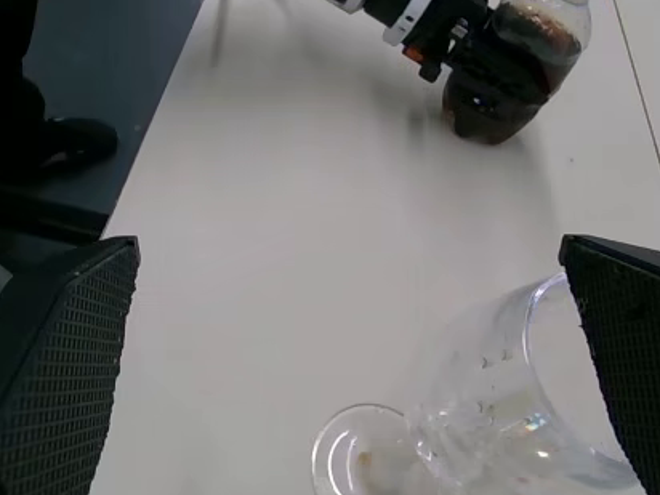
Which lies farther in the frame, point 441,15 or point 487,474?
point 441,15

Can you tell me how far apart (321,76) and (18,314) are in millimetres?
409

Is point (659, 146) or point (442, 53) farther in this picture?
point (659, 146)

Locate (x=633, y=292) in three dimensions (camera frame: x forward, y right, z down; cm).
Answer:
(8.7, 4.0, 0.6)

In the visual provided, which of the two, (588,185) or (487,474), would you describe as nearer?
(487,474)

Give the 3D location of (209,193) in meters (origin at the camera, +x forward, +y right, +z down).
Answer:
(0.376, -0.073, -0.033)

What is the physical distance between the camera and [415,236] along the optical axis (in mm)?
404

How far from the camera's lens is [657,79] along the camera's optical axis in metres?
0.59

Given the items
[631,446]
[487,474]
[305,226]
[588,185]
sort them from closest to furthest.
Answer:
[631,446] < [487,474] < [305,226] < [588,185]

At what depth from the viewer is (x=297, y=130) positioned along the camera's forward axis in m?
0.42

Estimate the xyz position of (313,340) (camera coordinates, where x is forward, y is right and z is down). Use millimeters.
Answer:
(347, -9, 50)

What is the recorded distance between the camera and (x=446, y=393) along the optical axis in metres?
0.21

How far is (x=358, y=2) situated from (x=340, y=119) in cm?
8.0

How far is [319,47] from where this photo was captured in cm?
47.2

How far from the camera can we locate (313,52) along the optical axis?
18.37 inches

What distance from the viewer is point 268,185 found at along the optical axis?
15.38 inches

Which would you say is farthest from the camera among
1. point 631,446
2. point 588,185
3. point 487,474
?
point 588,185

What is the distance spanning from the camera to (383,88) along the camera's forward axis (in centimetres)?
46.7

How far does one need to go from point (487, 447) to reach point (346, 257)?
0.629 ft

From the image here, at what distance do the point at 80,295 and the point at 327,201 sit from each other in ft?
1.06

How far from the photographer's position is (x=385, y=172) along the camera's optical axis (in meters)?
0.42

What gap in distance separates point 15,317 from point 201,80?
37.5 centimetres

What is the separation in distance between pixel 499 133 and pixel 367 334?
7.56 inches
